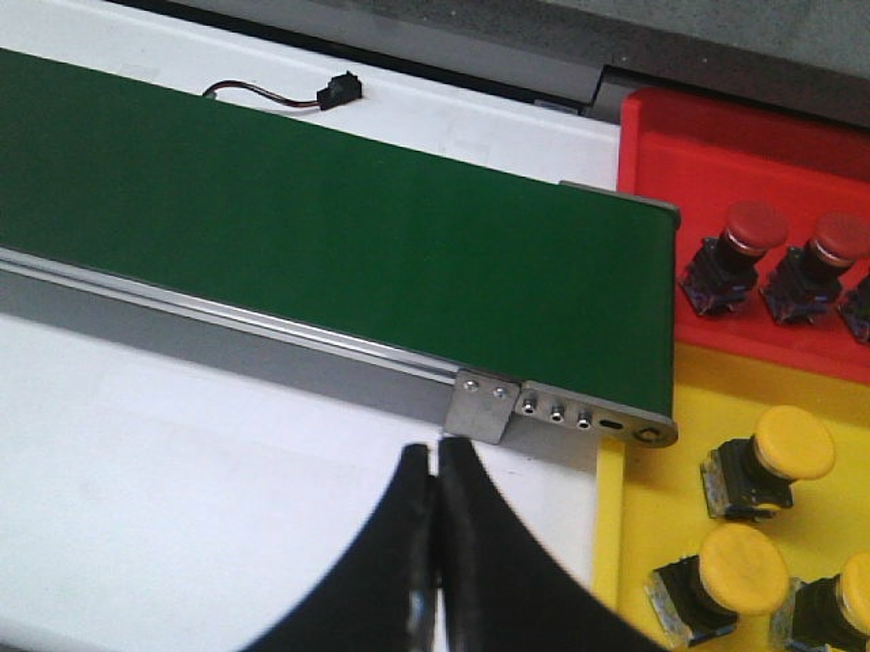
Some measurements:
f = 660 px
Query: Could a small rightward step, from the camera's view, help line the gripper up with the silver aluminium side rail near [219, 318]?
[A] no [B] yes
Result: A
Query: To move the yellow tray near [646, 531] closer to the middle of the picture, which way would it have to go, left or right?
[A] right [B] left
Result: B
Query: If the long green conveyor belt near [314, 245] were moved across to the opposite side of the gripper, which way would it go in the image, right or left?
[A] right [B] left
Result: A
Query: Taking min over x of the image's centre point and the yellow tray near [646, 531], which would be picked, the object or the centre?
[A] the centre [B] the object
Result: A
